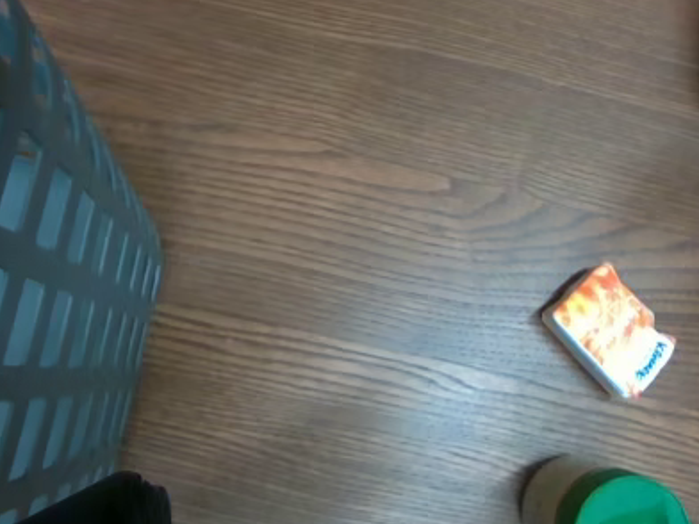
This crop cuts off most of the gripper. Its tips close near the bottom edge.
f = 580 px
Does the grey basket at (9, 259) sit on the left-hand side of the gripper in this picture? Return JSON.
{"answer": true}
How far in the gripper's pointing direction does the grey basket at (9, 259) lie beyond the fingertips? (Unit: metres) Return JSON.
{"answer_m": 0.076}
